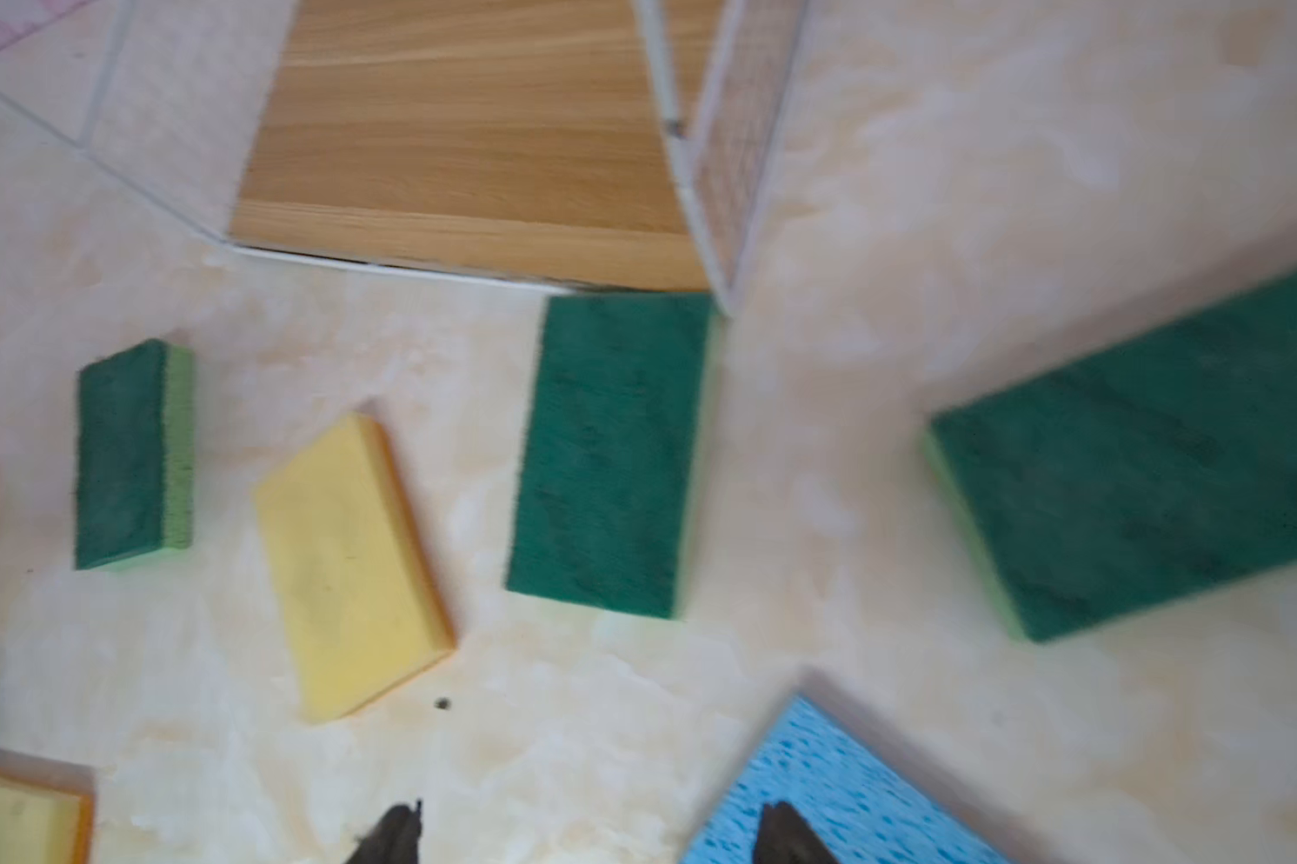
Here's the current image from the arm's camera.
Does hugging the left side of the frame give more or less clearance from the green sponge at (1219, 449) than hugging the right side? More
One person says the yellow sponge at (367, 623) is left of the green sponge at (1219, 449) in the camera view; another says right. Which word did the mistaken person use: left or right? Right
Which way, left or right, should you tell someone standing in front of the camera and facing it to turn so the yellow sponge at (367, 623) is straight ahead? Right
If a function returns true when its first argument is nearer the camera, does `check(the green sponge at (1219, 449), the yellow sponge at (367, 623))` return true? Yes
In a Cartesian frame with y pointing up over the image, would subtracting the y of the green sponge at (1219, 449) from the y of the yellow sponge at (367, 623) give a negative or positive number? Negative
